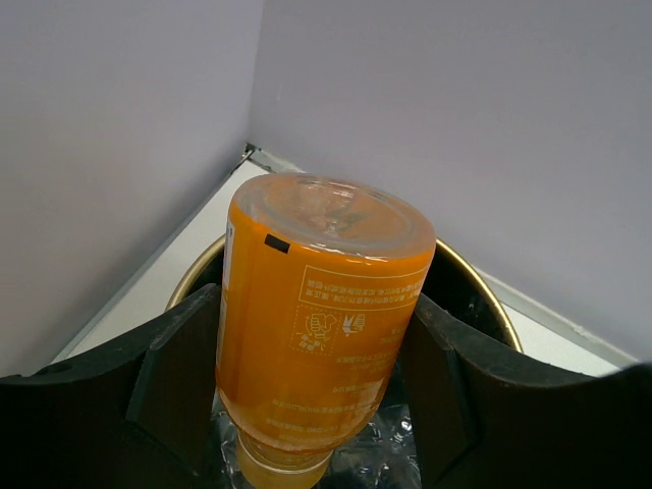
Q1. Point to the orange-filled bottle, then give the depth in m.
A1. <316, 326>, 0.101 m

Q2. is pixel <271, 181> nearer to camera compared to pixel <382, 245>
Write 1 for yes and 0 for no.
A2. 0

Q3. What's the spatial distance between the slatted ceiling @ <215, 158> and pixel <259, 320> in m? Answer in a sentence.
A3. I'd need a view that shows the slatted ceiling, and this one doesn't.

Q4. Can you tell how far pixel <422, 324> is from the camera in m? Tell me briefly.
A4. 0.111 m or so.

